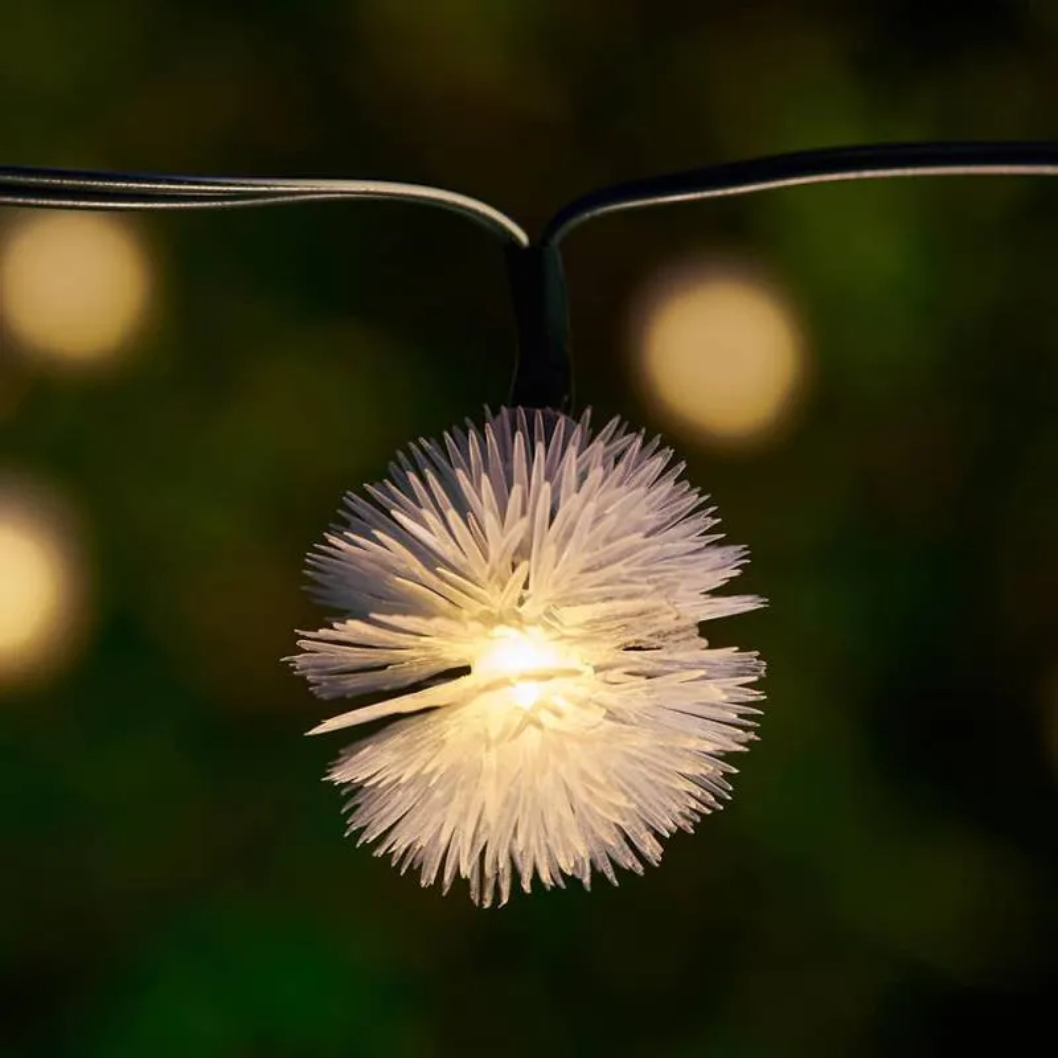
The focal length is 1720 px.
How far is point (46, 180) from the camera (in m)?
0.143
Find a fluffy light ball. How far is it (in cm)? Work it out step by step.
Location: (529, 655)
Edge pixels: (525, 889), (533, 413)
Apparent size = √((533 − 525)² + (889 − 413)²) = 476 px
Actual size ≈ 4.1 cm
Distance from the camera = focal length × actual size ÷ apparent size = 1720 × 4.1 ÷ 476 = 14.8 cm
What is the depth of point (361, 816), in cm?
15.2
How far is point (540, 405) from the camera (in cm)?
15.7
